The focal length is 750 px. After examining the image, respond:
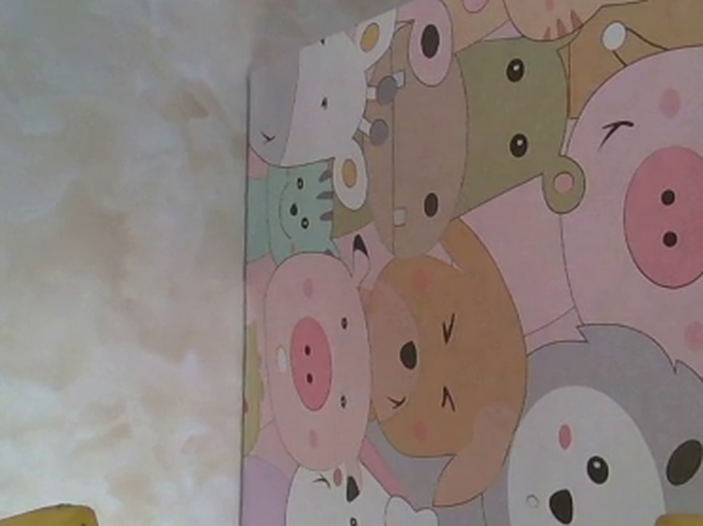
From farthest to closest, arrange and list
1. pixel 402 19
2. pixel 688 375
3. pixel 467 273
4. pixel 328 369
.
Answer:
pixel 328 369 → pixel 402 19 → pixel 467 273 → pixel 688 375

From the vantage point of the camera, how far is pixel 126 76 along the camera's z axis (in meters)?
0.240

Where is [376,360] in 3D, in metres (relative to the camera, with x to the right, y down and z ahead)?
(0.007, 0.027, 0.208)

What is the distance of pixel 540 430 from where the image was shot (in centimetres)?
16.1

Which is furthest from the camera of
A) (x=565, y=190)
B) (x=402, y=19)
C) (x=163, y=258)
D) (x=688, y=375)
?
(x=163, y=258)

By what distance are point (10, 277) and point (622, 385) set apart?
169 millimetres

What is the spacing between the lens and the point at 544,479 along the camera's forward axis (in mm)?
159

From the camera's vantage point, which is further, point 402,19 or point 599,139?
point 402,19

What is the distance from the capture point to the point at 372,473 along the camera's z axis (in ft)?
0.678

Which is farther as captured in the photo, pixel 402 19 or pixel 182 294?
pixel 182 294

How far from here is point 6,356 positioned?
8.48 inches

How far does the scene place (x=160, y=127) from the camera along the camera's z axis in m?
0.247

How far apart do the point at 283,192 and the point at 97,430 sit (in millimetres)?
95

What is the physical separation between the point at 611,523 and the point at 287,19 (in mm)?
209

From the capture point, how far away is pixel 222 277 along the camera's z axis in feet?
0.853

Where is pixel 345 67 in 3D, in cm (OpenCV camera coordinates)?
(-0.2, -5.9, 22.5)

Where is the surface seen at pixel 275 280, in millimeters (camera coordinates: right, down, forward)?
(-25, 6, 253)

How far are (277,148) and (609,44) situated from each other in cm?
12.5

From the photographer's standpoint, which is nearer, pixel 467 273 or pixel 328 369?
pixel 467 273

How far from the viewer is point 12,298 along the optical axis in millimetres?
217

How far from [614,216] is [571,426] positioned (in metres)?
0.045

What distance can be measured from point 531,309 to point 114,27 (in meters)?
0.161

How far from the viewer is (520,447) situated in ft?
0.542
